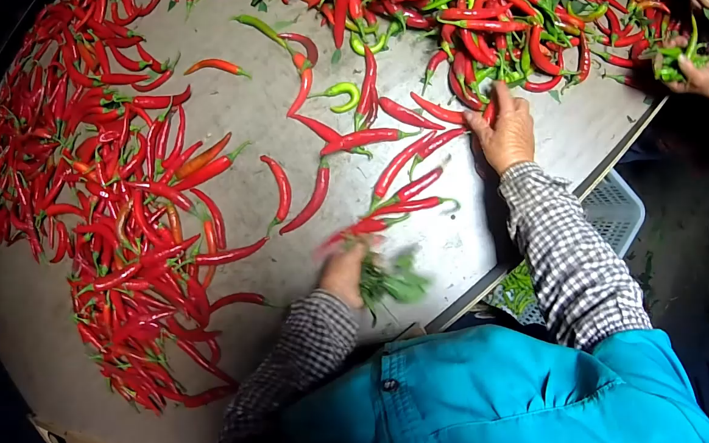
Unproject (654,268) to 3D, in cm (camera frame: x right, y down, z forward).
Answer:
(123.8, 22.3, 119.0)

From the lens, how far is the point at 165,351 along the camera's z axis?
61.5 cm

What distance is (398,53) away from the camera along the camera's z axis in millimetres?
550

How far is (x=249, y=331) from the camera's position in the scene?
0.593 m

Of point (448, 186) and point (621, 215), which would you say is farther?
point (621, 215)

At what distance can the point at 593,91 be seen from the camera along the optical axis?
1.672 ft

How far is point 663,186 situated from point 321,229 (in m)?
1.585

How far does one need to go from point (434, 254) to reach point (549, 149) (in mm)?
253

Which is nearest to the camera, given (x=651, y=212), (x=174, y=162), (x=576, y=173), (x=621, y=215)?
(x=576, y=173)

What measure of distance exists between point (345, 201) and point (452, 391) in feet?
1.218

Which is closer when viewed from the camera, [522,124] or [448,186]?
[522,124]

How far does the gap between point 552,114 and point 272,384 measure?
55.8cm

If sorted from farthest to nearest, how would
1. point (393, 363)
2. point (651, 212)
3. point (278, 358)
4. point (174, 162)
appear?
point (651, 212) > point (174, 162) > point (278, 358) > point (393, 363)

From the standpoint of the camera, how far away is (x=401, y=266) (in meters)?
0.558

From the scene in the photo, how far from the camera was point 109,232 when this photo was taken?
1.867 feet

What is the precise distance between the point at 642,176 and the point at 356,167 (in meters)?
1.441

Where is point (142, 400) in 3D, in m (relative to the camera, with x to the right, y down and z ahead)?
(-0.432, 0.362, 0.602)

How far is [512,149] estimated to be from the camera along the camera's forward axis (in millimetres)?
448

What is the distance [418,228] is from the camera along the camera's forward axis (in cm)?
55.9

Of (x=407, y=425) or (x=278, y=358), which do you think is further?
(x=278, y=358)

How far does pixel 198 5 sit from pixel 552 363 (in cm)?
76.2

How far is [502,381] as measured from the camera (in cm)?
24.0

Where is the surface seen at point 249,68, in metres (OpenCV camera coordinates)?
(-0.182, -0.253, 0.578)
